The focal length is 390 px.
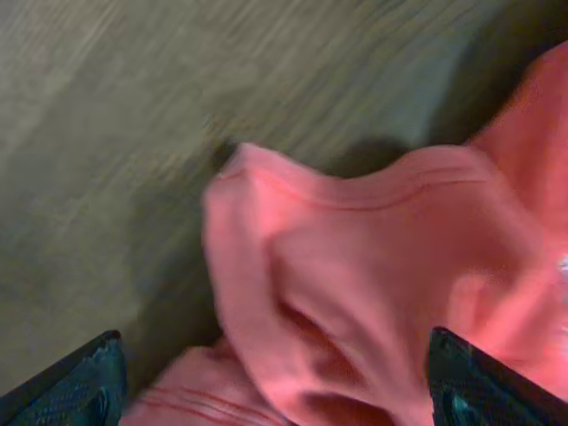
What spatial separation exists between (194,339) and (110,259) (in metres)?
0.054

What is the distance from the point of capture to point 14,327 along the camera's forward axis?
18.4cm

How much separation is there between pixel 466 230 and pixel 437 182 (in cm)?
2.1

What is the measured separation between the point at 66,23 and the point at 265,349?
0.155m

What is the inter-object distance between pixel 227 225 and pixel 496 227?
103 mm

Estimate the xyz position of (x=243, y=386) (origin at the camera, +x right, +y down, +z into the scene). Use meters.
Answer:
(-0.018, 0.076, 0.168)

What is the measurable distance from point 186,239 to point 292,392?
0.261 ft

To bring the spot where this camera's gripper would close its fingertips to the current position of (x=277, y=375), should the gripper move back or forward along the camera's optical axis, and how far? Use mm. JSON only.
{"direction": "forward", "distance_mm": 62}

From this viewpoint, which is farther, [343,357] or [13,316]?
[13,316]

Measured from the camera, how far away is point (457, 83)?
0.156 metres

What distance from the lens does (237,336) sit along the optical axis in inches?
6.28

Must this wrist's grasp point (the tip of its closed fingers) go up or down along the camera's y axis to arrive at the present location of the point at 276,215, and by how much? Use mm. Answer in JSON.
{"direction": "up", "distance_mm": 33}

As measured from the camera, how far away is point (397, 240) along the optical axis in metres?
0.154

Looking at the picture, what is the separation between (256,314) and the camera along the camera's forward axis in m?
0.159

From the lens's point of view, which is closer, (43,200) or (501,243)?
(501,243)

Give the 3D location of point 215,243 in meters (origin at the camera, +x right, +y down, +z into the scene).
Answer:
(-0.028, 0.013, 0.160)

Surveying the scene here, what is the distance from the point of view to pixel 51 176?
16.6 centimetres

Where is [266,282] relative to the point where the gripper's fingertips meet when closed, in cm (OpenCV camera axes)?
(-0.5, -0.5, 6.4)

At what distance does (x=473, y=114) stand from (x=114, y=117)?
0.150 m

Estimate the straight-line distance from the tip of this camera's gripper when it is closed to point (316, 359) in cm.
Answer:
6.8

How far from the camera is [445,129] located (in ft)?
0.525

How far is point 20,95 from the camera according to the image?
0.519 ft

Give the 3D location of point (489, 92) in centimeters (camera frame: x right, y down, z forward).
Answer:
(8.3, -4.9, 15.6)

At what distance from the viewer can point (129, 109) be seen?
0.159 meters
